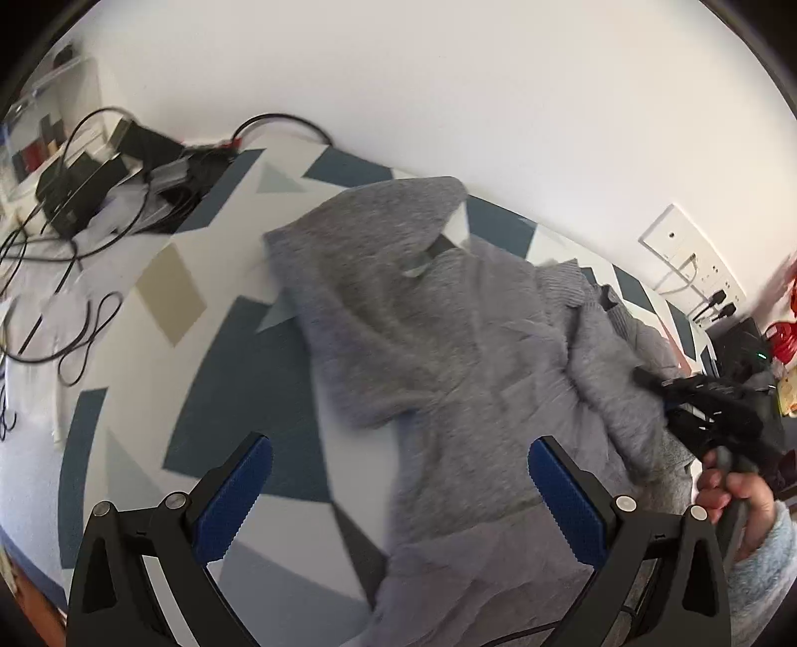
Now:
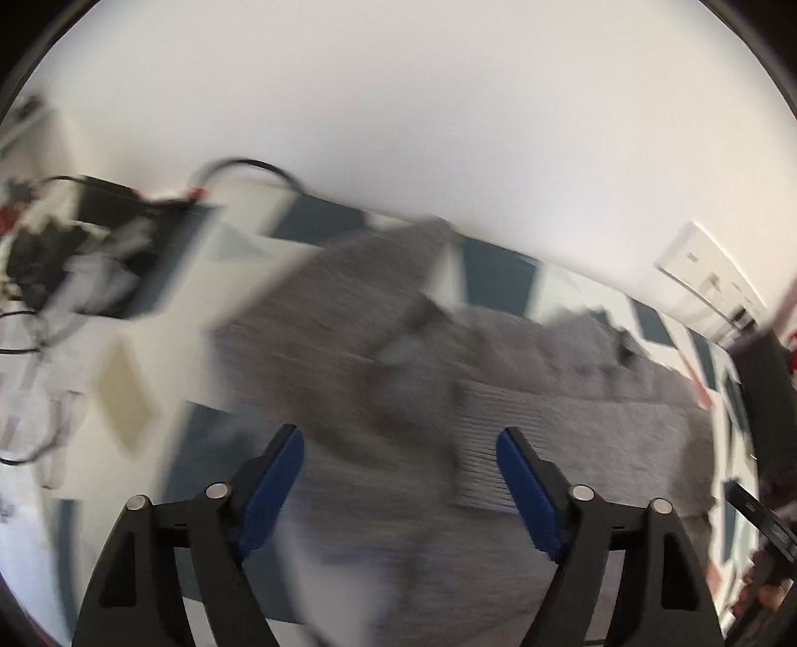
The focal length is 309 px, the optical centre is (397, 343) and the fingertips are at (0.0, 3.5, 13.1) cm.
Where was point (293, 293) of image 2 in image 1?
[333, 219]
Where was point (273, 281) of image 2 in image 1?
[313, 208]
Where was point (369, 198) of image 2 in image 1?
[392, 158]
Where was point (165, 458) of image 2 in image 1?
[208, 344]
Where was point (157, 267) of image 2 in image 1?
[194, 200]
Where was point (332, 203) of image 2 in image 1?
[360, 159]
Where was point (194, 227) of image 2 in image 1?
[233, 166]
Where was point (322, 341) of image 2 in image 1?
[360, 255]
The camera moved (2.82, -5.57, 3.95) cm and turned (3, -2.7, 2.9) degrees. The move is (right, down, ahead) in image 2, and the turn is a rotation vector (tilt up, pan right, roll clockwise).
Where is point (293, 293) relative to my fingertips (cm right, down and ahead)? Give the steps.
Same point in image 1: (333, 219)
Lens distortion: too large to triangulate
Depth by eye ≈ 22.1 cm
Right of the camera ≈ -7.9 cm
Down from the camera ≈ -3.8 cm
Offset = (right, down, depth) − fingertips = (-7.9, -3.8, 22.1) − (0.0, 3.5, 13.1) = (-7.9, -7.3, 9.0) cm
Between the fingers? no
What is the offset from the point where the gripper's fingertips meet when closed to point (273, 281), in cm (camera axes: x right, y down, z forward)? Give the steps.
Same point in image 1: (313, 208)
Lens distortion: small
With the camera's turn undone = (313, 208) rotated by (-3, 2.7, -2.9) degrees = (324, 232)
Parallax in x = 324 − 273 = 51 px
Pixels from centre = 324 − 397 = -73 px
Depth = (focal length × move right − pixels from centre × move ahead) ÷ parallax = (309 × 2.82 − (-73) × 3.95) ÷ 51 = (871.38 − (-288.35)) ÷ 51 = 1159.73 ÷ 51 = 22.7 cm
Right of the camera ≈ -9.8 cm
Down from the camera ≈ -4.9 cm
Offset = (right, down, depth) − fingertips = (-9.8, -4.9, 22.7) − (0.0, 3.5, 13.1) = (-9.8, -8.4, 9.6) cm
Between the fingers? no
